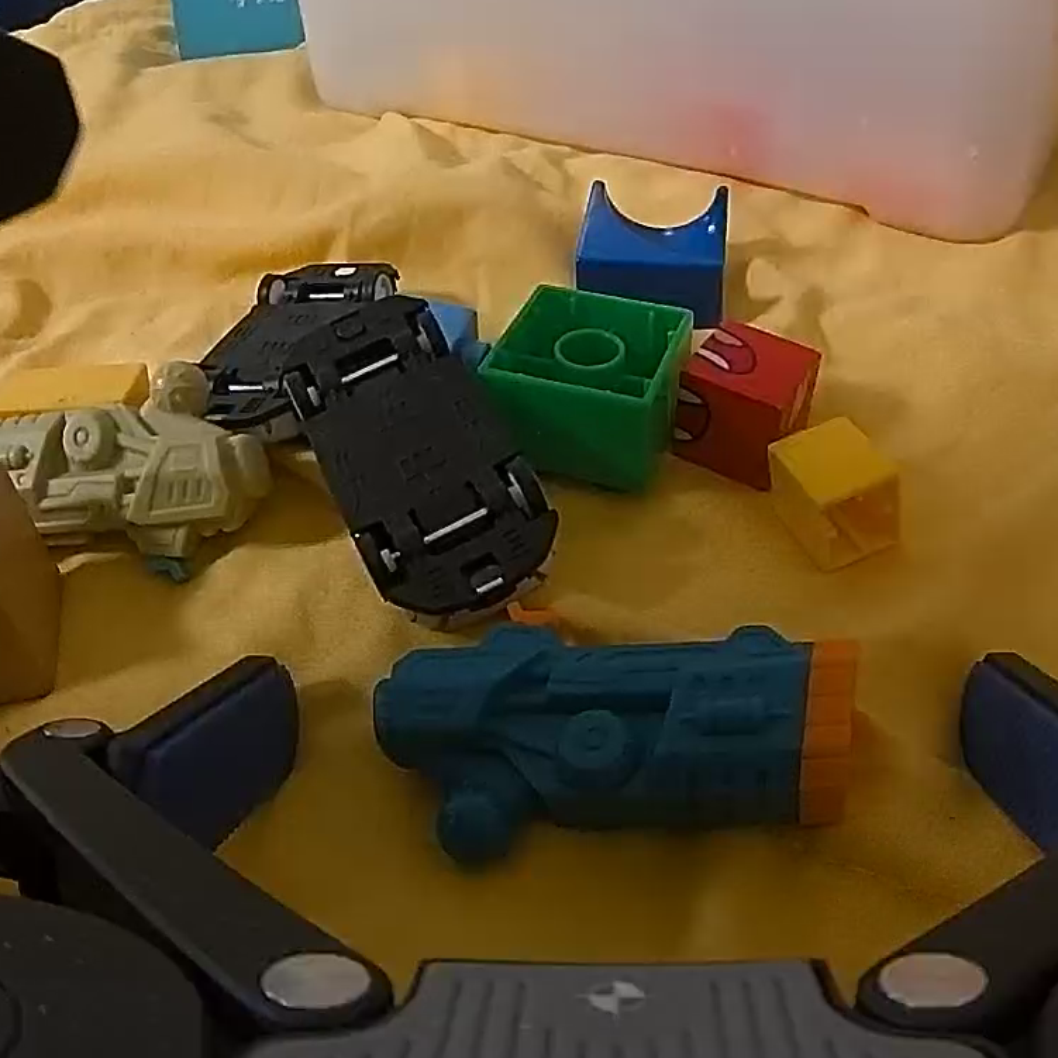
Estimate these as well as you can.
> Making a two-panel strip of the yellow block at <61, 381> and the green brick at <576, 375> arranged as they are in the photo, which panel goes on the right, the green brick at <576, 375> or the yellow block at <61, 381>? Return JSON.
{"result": "the green brick"}
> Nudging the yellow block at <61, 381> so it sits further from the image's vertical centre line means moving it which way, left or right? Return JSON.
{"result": "left"}
